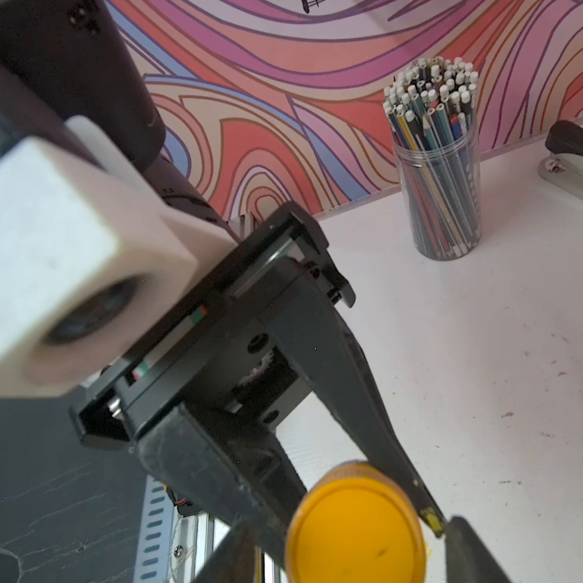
To drag a selection box from the center of the yellow lid at (357, 560) to the center of the pencil cup at (440, 172) in top-origin pixel coordinates, would the y displacement be positive or negative? negative
To get the yellow lid at (357, 560) sharp after focusing on the pencil cup at (440, 172), would the focus have to move closer in? yes
Moving the pencil cup at (440, 172) the greatest distance sideways to touch a side border, which border, right or left, would it touch? left
Suppose a depth sensor read the yellow lid at (357, 560) as exactly as far away as the pencil cup at (440, 172), and the reading for the pencil cup at (440, 172) was accurate. Was the reading for the yellow lid at (357, 560) too high or too low? too high
